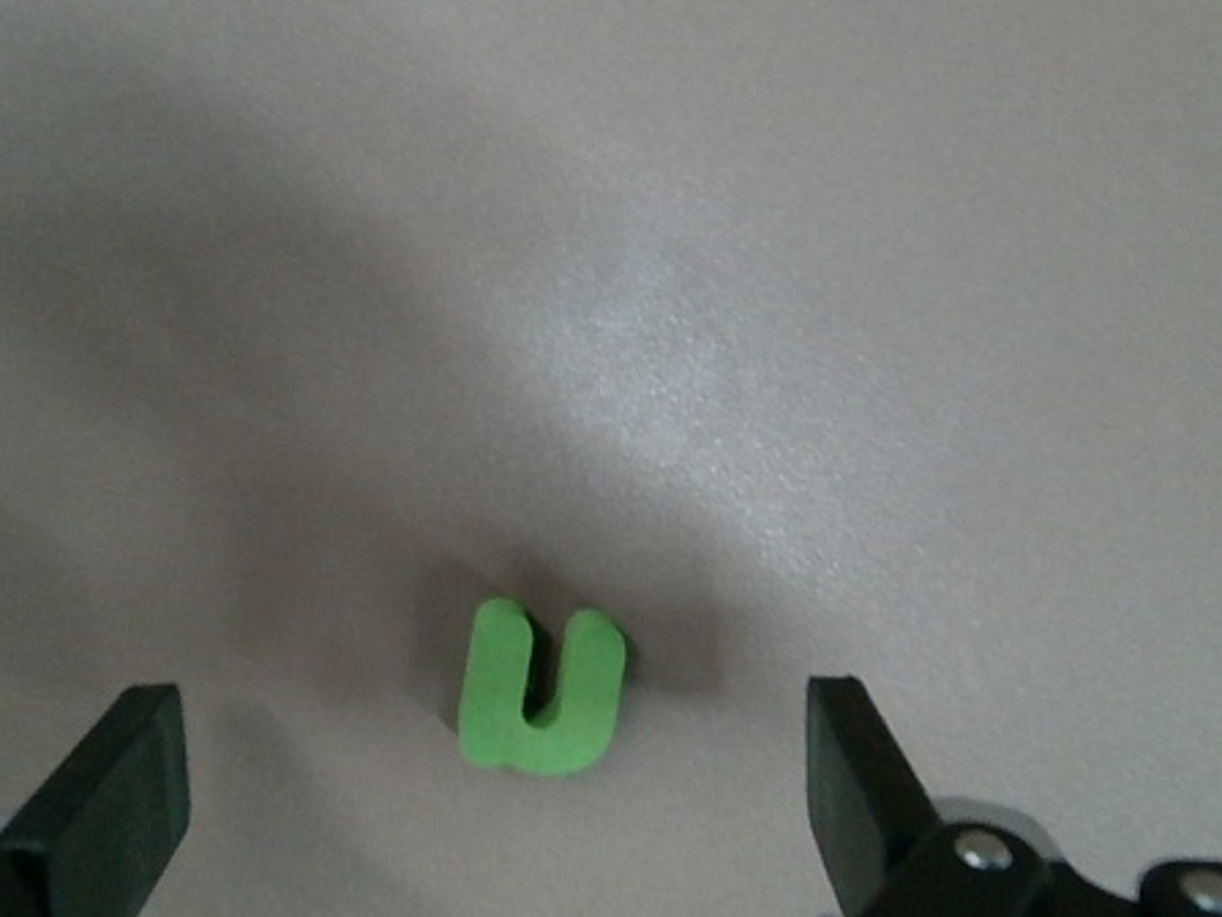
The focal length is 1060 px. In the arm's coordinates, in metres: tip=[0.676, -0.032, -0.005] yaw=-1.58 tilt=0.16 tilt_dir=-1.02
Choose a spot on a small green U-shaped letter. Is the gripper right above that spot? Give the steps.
Small green U-shaped letter: pixel (500, 691)
Going straight down, the gripper lands at: (498, 699)
Error right in the picture ≈ 0.000 m
Error up in the picture ≈ 0.003 m
Picture right, in the arm's axes = (cos(yaw), sin(yaw)) = (cos(-1.58), sin(-1.58)) = (-0.009, -1.000)
Picture up, in the arm's axes = (-sin(yaw), cos(yaw)) = (1.000, -0.009)
Move = error right * picture right + error up * picture up = 0.000 * (-0.009, -1.000) + 0.003 * (1.000, -0.009) = (0.003, 0.000) m
New position = tip + move = (0.676, -0.032) + (0.003, 0.000) = (0.679, -0.032) m
Distance to move = sqrt(0.003^2 + 0.000^2) = 0.003 m
Lined up (within 0.02 m)? 0.003 < 0.02, so yes
